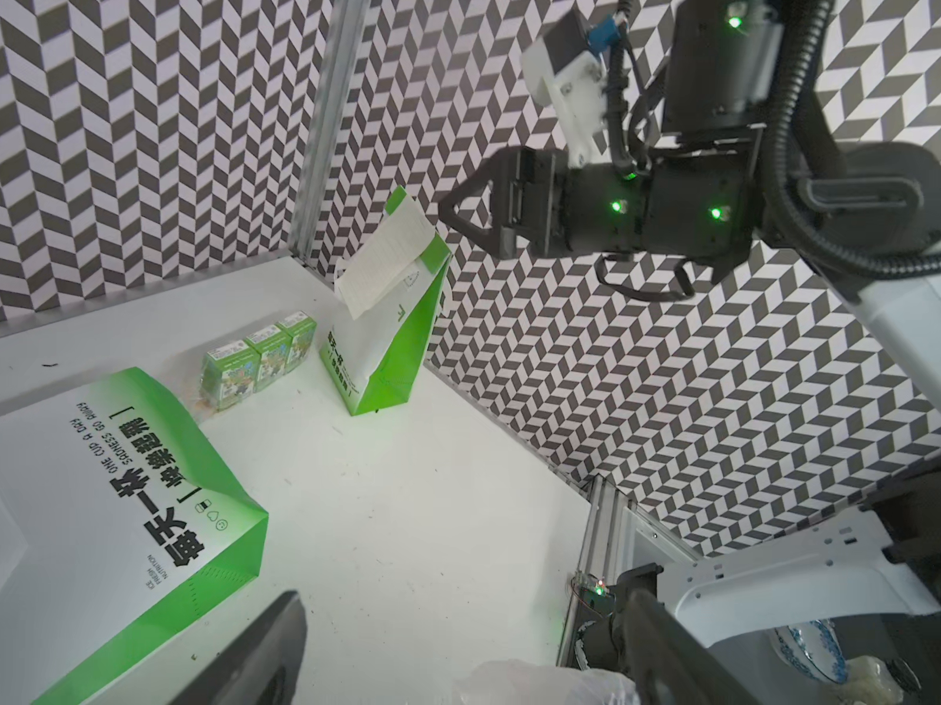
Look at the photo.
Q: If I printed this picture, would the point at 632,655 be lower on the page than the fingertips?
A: Yes.
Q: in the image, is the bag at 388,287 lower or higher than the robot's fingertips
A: In the image, the bag at 388,287 appears higher than the robot's fingertips.
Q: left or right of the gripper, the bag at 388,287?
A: To bring the tool in line with the bag at 388,287, nudge it left.
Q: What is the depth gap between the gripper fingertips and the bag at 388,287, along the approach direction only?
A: The fingertips would draw level with the bag at 388,287 after a forward move of 384 millimeters.
